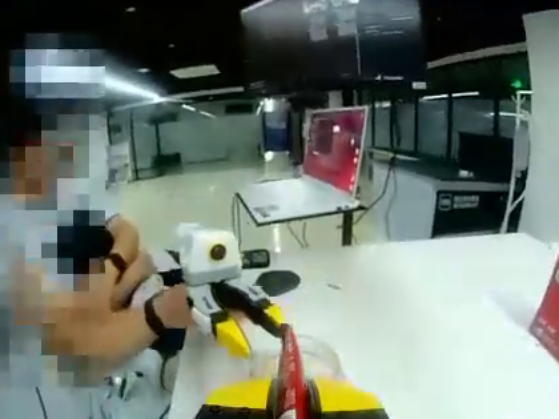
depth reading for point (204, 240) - 33.7 cm
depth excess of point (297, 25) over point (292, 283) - 10.3 cm
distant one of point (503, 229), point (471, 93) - point (471, 93)
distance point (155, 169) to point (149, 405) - 534.9 cm
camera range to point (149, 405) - 35.9 cm
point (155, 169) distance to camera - 510.0 cm
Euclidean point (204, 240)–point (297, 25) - 64.7 cm
